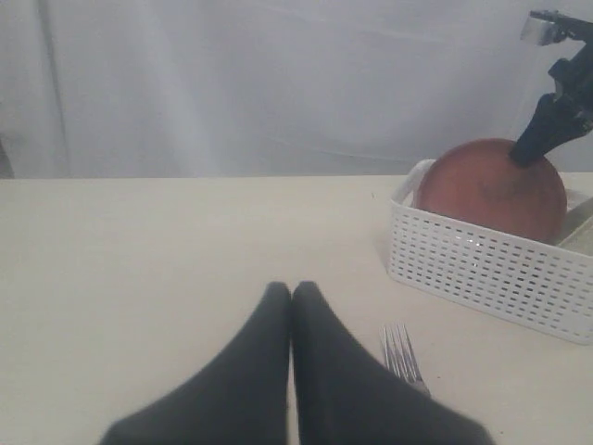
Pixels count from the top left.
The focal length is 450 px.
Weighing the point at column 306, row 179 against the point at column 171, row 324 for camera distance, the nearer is the point at column 171, row 324.
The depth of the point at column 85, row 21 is 786mm.
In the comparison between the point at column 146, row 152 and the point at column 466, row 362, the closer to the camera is the point at column 466, row 362.
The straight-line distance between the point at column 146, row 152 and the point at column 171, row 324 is 543mm.
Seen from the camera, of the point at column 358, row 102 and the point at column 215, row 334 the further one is the point at column 358, row 102.
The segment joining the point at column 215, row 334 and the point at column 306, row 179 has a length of 349mm.
